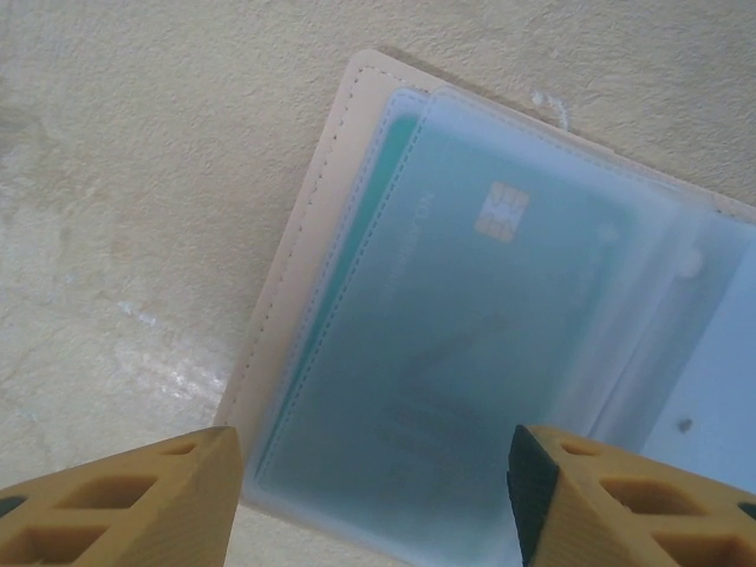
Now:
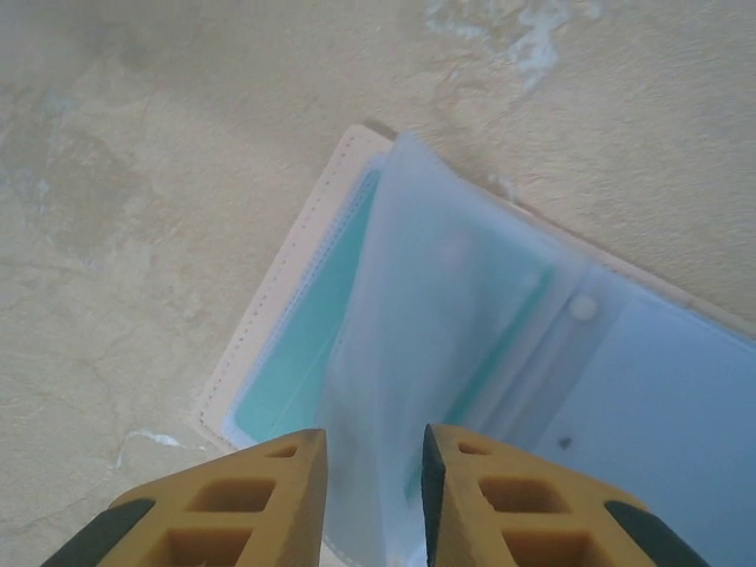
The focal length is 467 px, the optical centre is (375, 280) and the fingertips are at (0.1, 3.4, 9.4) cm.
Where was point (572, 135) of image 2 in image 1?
[639, 36]
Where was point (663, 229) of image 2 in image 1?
[749, 156]
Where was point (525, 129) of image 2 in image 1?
[578, 29]
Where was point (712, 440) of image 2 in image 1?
out of view
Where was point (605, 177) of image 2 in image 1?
[681, 92]
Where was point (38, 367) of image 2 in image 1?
out of view
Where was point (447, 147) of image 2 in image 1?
[476, 56]
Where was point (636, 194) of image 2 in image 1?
[718, 113]
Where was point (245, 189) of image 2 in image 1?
[191, 127]
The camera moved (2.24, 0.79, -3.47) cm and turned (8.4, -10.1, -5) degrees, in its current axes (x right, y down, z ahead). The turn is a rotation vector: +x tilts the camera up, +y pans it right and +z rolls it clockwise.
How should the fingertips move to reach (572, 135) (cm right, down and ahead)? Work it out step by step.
In image 1: (639, 36)
Lens distortion: small
Without the rotation = (639, 36) rotated by (-8.4, 10.1, 5) degrees = (758, 121)
Shift in x = 758 - 572 = 186 px
Pixels from centre = 758 - 375 = 383 px
Depth = (focal length · move right - pixels from centre · move ahead) / shift = (467 · 2.24 - 383 · (-3.47)) / 186 = (1046.08 - (-1329.01)) / 186 = 2375.09 / 186 = 12.8 cm
Right of the camera = (x - centre x) · depth / focal length = (572 - 375) · 12.8 / 467 = 5.4 cm
Down from the camera = (y - centre y) · depth / focal length = (135 - 280) · 12.8 / 467 = -4.0 cm
Offset = (right, down, depth) - fingertips = (5.4, -4.0, 12.8) - (0.1, 3.4, 9.4) = (5.3, -7.4, 3.4) cm
If I closed now, would that point be between the fingertips? no
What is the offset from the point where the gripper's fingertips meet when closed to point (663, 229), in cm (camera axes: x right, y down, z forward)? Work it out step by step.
In image 1: (749, 156)
Lens distortion: small
Without the rotation = (749, 156) rotated by (-8.4, 10.1, 5) degrees = (904, 253)
Shift in x = 904 - 663 = 241 px
Pixels from centre = 904 - 375 = 529 px
Depth = (focal length · move right - pixels from centre · move ahead) / shift = (467 · 2.24 - 529 · (-3.47)) / 241 = (1046.08 - (-1835.63)) / 241 = 2881.71 / 241 = 12.0 cm
Right of the camera = (x - centre x) · depth / focal length = (663 - 375) · 12.0 / 467 = 7.4 cm
Down from the camera = (y - centre y) · depth / focal length = (229 - 280) · 12.0 / 467 = -1.3 cm
Offset = (right, down, depth) - fingertips = (7.4, -1.3, 12.0) - (0.1, 3.4, 9.4) = (7.3, -4.7, 2.6) cm
If I closed now, would that point be between the fingertips? no
